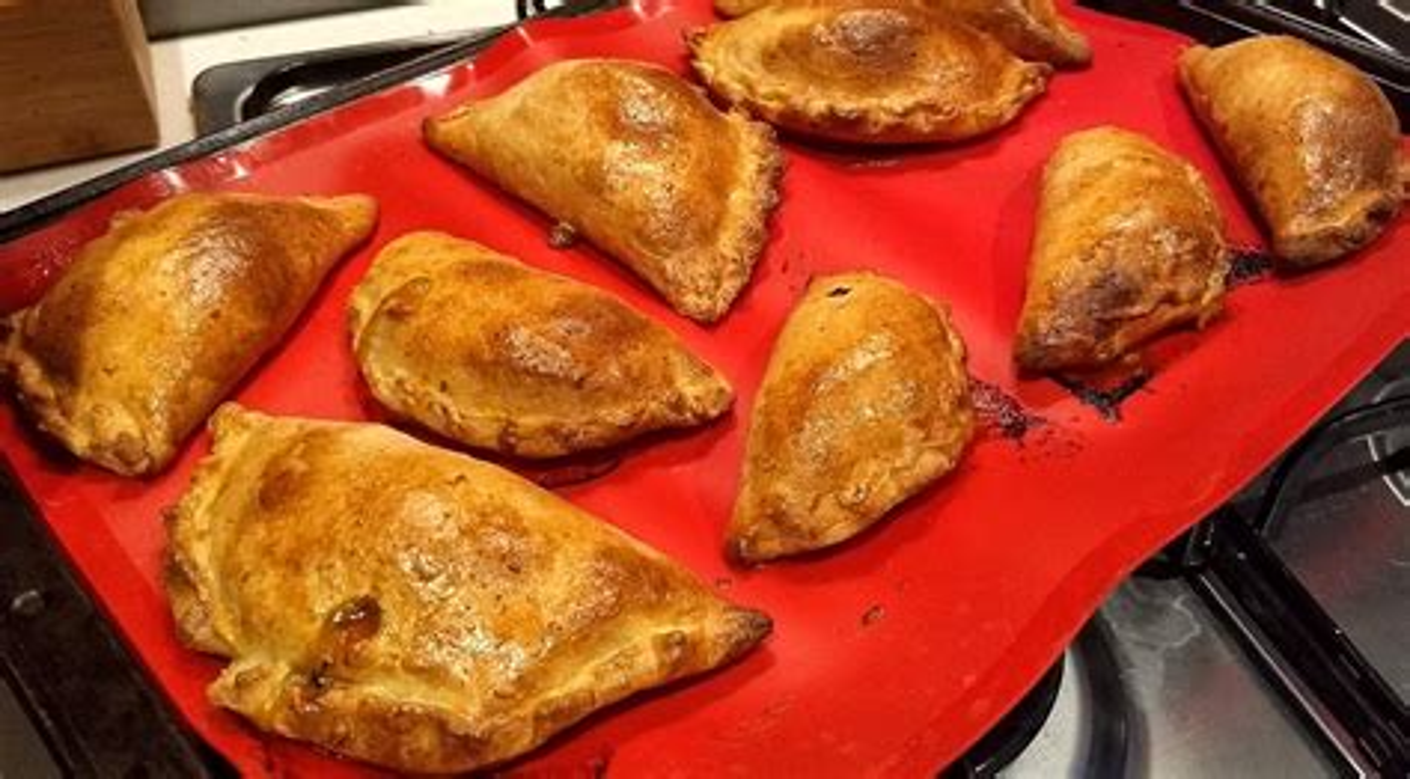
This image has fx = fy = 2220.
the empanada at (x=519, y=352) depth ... 708 millimetres
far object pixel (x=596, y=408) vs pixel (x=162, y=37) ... Pixel (x=162, y=37)
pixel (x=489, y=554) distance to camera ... 646 millimetres
